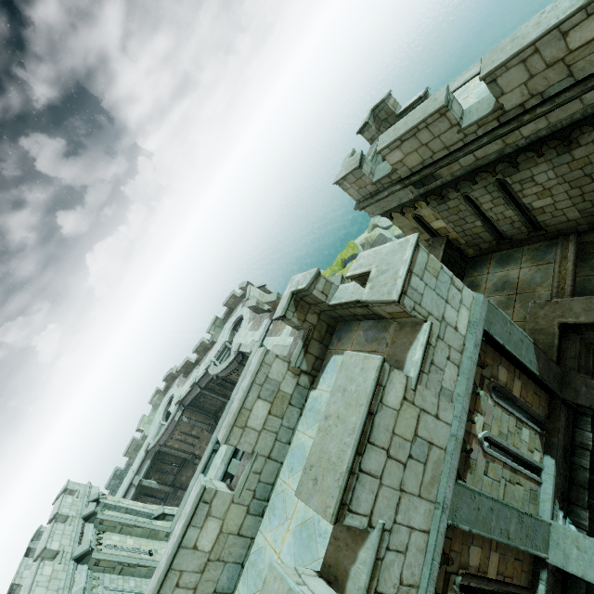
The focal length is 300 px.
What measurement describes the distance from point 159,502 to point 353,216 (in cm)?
7021

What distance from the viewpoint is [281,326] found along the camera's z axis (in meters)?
23.2

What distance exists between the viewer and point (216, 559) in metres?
5.90

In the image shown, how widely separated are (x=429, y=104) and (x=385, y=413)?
7.63 meters

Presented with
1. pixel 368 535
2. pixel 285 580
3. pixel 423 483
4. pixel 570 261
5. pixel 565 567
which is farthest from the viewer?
pixel 570 261

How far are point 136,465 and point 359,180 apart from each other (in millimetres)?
39787

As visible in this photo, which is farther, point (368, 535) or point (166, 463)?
point (166, 463)

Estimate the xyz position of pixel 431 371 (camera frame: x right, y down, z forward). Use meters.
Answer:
(2.08, 1.16, 4.61)

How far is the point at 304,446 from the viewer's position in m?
6.56

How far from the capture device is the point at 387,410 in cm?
404

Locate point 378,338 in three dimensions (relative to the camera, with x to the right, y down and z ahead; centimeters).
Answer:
(177, 90, 648)

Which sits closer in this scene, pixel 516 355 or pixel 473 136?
pixel 516 355

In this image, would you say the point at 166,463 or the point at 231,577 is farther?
the point at 166,463

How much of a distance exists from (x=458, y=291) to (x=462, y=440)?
2.43 metres

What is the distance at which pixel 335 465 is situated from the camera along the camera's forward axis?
367 centimetres

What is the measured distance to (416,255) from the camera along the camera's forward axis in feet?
15.6

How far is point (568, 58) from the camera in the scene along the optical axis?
558 centimetres

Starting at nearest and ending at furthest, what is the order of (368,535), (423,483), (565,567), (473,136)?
1. (368,535)
2. (423,483)
3. (565,567)
4. (473,136)

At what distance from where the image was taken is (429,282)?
4844mm

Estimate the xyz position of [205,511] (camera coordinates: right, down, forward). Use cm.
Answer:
(-181, 426, 588)

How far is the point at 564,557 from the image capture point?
5629 millimetres

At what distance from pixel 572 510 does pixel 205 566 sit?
7.72 m

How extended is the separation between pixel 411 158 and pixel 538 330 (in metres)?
5.87
